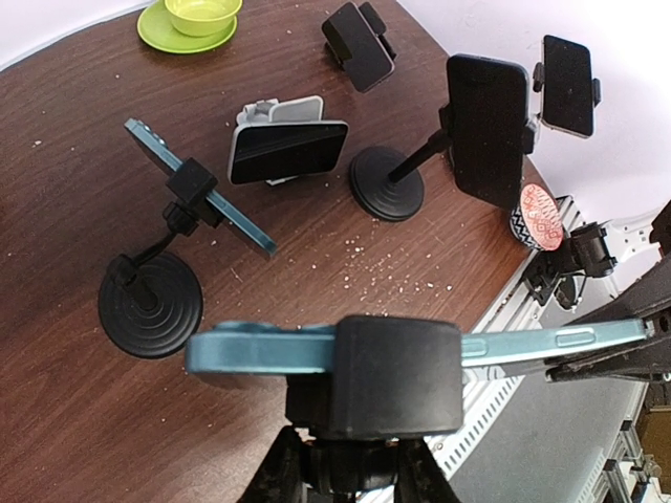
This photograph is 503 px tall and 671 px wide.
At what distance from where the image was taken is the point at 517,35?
556mm

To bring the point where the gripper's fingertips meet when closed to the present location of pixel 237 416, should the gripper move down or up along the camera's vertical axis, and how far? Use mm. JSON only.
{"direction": "down", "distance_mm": 107}

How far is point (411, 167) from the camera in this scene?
1.365ft

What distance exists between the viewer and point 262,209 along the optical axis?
1.310ft

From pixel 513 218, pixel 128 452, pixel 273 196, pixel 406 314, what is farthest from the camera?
pixel 513 218

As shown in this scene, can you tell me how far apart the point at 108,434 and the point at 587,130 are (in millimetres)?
622

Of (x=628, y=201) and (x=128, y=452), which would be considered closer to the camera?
(x=128, y=452)

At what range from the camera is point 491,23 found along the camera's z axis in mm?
577

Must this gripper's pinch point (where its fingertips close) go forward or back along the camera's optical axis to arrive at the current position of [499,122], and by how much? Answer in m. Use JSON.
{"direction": "forward", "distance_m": 0.160}

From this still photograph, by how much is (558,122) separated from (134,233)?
0.493m

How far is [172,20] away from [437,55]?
1.681ft

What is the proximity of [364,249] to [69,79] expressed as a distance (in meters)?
0.472

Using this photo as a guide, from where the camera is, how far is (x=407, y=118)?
53.3cm

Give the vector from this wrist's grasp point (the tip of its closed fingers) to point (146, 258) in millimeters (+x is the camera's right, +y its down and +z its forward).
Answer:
(-137, -55, 122)

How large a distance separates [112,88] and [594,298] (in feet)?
3.085

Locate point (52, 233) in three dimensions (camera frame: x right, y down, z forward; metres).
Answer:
(-0.320, -0.031, 0.294)

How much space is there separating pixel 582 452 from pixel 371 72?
776mm

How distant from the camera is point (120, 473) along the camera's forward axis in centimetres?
26.3

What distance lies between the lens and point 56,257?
0.953ft

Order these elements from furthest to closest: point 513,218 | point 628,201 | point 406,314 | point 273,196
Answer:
point 628,201 > point 513,218 > point 406,314 > point 273,196

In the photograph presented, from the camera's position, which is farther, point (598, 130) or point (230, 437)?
point (598, 130)

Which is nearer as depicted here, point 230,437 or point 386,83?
point 230,437

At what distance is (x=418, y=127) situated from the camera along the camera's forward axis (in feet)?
1.766

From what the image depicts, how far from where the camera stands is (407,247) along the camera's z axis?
46.4cm

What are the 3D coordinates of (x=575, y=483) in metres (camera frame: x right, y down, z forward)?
(0.443, 0.428, 0.488)

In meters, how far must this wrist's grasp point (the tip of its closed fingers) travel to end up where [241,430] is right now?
0.284

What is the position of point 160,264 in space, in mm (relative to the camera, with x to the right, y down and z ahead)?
(-186, 3, 324)
